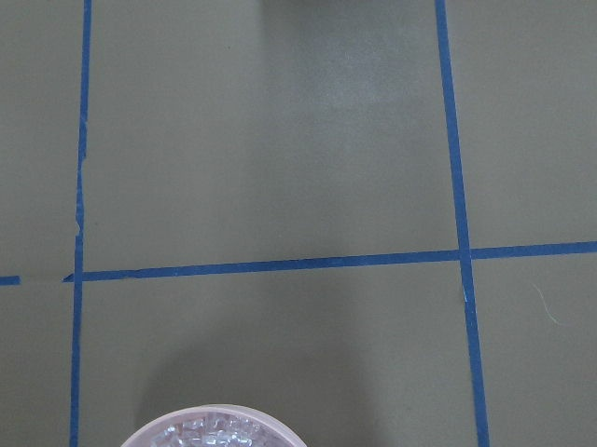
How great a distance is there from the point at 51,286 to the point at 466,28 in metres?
0.52

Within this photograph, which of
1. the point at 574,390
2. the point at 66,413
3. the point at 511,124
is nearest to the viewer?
the point at 574,390

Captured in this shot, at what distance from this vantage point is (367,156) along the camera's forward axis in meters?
0.44

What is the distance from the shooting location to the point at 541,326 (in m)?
0.39

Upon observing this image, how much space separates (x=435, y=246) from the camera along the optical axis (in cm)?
41.5

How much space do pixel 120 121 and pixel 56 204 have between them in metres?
0.12

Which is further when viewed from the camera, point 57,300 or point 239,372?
point 57,300

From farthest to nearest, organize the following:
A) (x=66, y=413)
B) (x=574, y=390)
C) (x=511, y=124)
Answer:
(x=66, y=413) > (x=511, y=124) > (x=574, y=390)

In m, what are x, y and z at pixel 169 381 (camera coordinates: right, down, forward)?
(-0.133, 0.163, 0.440)

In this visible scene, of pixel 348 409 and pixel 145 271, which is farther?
pixel 145 271

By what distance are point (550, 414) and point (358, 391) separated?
0.554ft

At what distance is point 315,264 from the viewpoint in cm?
43.1

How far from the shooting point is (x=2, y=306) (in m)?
0.48

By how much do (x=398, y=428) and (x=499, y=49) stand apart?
0.38m

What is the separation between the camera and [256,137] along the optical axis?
0.46 m

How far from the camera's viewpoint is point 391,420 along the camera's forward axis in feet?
1.31

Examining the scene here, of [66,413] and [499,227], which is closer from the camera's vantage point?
[499,227]

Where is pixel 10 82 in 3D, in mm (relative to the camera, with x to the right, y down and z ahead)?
(-349, -169, 519)

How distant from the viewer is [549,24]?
1.395 ft

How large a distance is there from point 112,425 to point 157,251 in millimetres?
183

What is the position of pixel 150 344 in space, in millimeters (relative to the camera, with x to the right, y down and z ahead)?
(-155, 127, 448)

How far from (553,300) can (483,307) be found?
0.06 metres

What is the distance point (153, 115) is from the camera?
1.582ft
